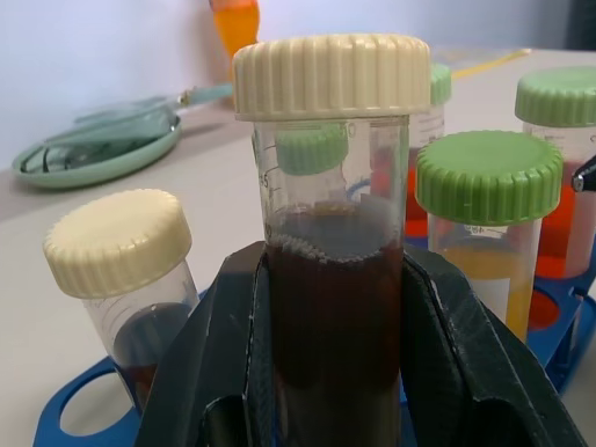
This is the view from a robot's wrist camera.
Work out how far the surface at (485, 258) is from the camera's viewpoint. (Unit: meters) Roughly is fine. Digits only.

0.12

Could you check which is nearer to the camera, the surface at (421, 338) or the surface at (157, 176)?

surface at (421, 338)

Is the surface at (183, 344) at less than 0.03 m from the camera?

no

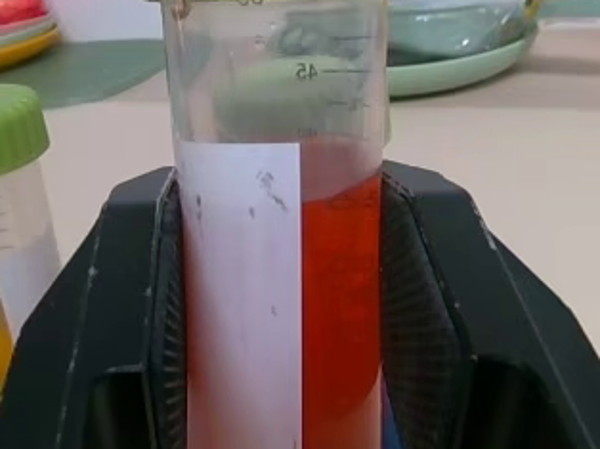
Work out how far the surface at (448, 106) is from the camera's viewpoint. (Unit: meters) Roughly is fine. Digits only.

0.46

Is the surface at (490, 92) at less than 0.25 m from the camera?

no

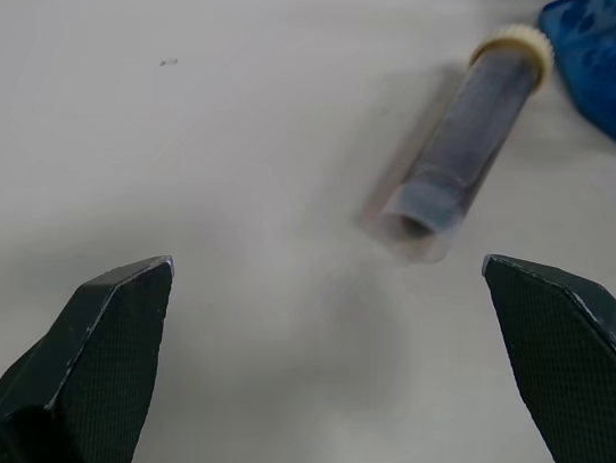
Work out how far the surface at (98, 319) is from the camera's viewpoint. (Unit: meters) Roughly is fine. Digits only.

0.07

Is the surface at (329, 301) at less than 0.33 m from the camera?

yes

